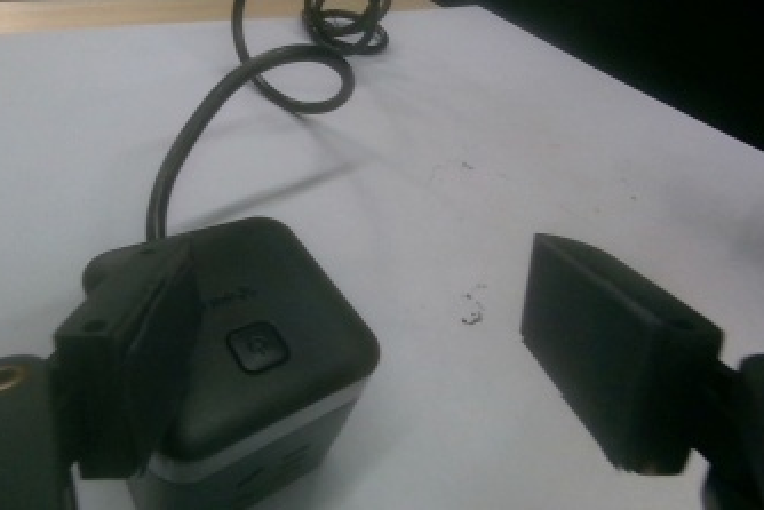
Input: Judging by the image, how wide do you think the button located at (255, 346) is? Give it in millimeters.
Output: 11 mm
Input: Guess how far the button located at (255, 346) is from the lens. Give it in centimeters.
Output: 11.4 cm
